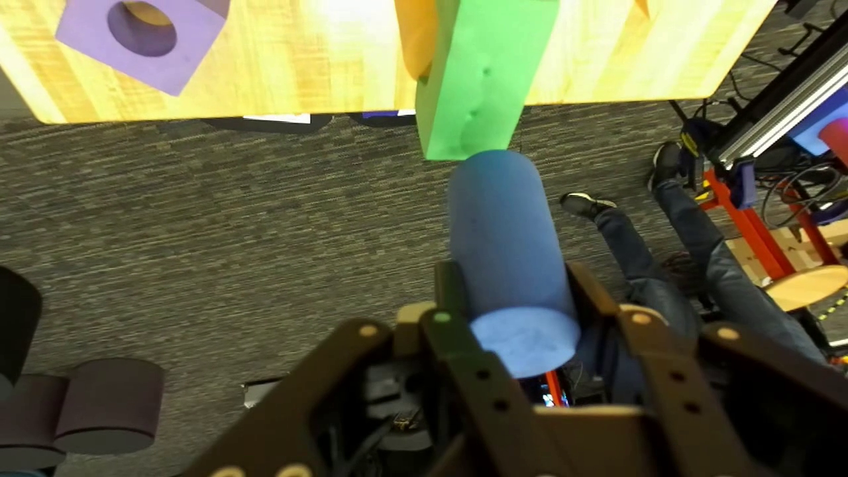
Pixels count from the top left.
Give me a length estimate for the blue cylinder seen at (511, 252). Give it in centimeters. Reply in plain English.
About 8.6 cm, I think.
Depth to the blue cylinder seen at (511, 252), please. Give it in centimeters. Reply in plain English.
Around 15.7 cm.
